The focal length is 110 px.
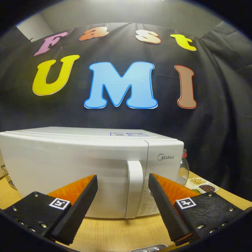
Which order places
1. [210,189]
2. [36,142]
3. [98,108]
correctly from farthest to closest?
[98,108] → [210,189] → [36,142]

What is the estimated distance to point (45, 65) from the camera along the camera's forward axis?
0.504 meters

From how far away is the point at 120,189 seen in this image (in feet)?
0.527

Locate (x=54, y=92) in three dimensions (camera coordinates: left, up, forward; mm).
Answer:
(378, 207, 502)

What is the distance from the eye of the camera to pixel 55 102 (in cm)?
50.5

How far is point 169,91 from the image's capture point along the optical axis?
1.740 ft

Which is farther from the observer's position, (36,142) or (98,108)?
(98,108)

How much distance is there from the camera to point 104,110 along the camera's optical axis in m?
0.515

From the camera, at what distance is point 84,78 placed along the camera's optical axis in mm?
518

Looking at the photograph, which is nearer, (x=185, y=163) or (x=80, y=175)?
(x=80, y=175)

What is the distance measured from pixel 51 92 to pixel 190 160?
894mm

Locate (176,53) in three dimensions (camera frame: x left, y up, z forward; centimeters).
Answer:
(-33.6, 54.9, 55.7)

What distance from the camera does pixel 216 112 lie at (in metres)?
0.541

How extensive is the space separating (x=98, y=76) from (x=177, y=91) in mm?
413

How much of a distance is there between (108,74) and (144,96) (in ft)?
0.731

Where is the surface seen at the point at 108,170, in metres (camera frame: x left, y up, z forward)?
(0.027, -0.077, 0.158)

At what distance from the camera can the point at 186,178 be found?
222 millimetres

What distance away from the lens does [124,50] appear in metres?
0.539

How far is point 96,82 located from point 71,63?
23.4 centimetres

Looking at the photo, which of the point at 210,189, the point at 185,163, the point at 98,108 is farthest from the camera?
the point at 98,108

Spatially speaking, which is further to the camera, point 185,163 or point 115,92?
point 115,92

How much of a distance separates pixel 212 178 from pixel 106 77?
0.951 m

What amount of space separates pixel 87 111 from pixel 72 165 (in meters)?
0.402
